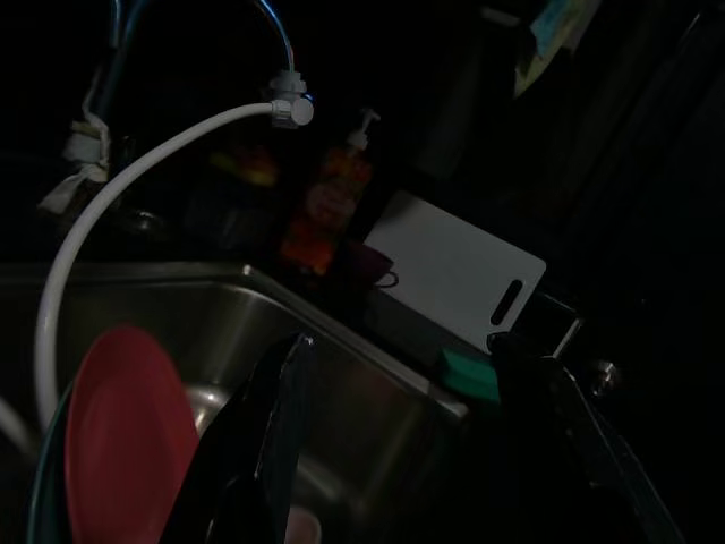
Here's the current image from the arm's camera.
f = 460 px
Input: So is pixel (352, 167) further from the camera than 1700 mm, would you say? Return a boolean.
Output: False
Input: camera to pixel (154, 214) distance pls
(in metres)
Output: 0.606 m.
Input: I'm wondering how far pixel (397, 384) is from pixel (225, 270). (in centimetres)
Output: 28.0 cm.
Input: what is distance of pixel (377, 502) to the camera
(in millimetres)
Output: 590 mm.
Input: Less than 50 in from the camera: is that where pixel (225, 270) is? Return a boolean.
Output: True
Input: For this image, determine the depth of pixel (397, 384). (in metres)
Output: 0.605 m.
